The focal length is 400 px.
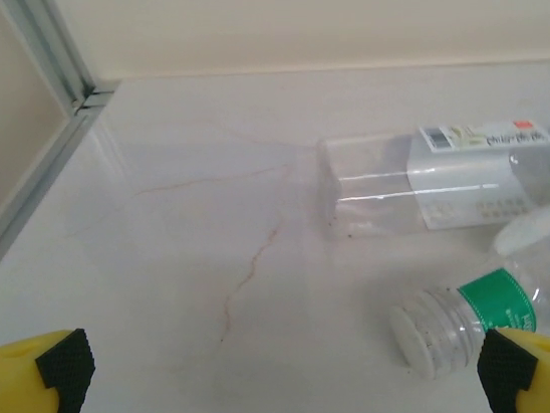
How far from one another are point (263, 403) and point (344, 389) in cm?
4.4

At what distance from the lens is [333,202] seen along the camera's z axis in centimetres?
29.7

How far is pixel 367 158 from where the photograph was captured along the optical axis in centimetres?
29.2

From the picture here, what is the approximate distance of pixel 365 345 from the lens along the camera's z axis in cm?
22.3

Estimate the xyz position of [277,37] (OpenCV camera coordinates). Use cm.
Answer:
(0.3, -18.8, 43.7)

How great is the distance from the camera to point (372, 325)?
0.756 feet

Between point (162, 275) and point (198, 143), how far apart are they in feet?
0.470

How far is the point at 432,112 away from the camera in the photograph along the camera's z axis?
36.2cm

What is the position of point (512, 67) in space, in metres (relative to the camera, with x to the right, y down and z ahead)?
(0.244, -0.142, 0.399)

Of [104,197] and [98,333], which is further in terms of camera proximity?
[104,197]

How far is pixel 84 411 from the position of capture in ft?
0.701

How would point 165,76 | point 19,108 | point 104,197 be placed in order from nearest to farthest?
point 104,197 < point 19,108 < point 165,76

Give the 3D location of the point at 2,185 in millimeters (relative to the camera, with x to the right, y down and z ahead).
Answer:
(-275, -21, 395)

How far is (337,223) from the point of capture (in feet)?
0.931

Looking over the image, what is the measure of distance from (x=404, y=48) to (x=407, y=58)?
0.012 meters

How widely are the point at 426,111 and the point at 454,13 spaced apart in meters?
0.125

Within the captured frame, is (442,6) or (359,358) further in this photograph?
(442,6)

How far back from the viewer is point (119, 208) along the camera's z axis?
0.318 metres

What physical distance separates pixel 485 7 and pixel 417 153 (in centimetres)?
24.9

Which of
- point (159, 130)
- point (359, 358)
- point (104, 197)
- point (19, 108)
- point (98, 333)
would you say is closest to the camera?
point (359, 358)

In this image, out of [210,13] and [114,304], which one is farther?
[210,13]

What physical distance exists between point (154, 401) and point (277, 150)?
215mm

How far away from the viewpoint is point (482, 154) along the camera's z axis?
249 mm
